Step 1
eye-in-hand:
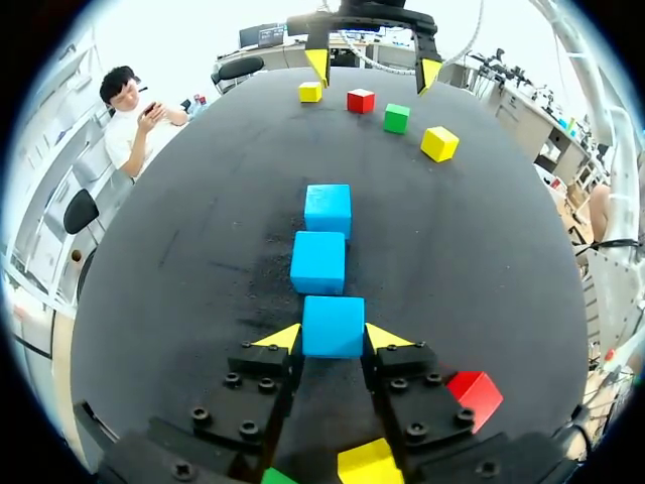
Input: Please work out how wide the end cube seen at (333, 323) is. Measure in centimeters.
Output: 3.2 cm
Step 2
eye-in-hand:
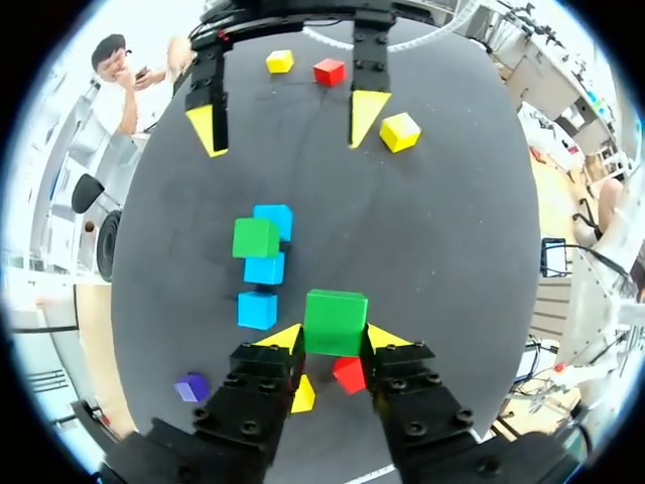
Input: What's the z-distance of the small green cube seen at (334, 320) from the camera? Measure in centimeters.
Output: 10.0 cm
